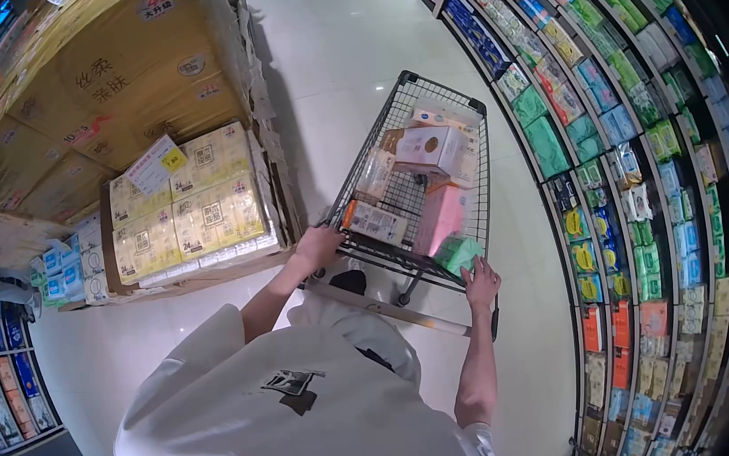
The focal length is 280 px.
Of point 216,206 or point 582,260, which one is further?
point 582,260

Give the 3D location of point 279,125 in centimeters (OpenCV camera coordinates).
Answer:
(-57.7, -70.3, 171.8)

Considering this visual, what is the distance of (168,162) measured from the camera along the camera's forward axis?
512mm

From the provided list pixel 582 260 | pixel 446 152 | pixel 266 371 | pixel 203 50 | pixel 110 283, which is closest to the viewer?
pixel 266 371

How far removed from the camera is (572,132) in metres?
1.328

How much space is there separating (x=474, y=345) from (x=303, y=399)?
413 mm

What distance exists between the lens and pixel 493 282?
0.647 metres

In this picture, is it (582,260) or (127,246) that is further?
(582,260)

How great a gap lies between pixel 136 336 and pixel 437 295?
2049 millimetres

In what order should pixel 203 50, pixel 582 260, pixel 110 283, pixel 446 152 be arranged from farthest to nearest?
1. pixel 582 260
2. pixel 446 152
3. pixel 110 283
4. pixel 203 50

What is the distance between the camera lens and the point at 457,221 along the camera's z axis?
895mm

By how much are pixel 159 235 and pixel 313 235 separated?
378mm

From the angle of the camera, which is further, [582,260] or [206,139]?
[582,260]

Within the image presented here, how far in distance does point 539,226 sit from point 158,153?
7.588 feet

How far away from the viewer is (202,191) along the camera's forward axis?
0.552 m

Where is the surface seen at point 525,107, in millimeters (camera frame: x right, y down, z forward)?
(1187, -879, 1611)

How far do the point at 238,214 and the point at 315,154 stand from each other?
1048 mm

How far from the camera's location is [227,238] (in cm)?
54.6

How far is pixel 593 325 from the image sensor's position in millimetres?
1397

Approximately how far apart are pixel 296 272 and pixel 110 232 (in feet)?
1.765

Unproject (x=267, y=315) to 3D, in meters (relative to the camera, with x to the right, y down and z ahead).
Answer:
(-0.163, 0.150, 0.429)

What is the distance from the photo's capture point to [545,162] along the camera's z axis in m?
1.597

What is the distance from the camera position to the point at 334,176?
148.2 cm
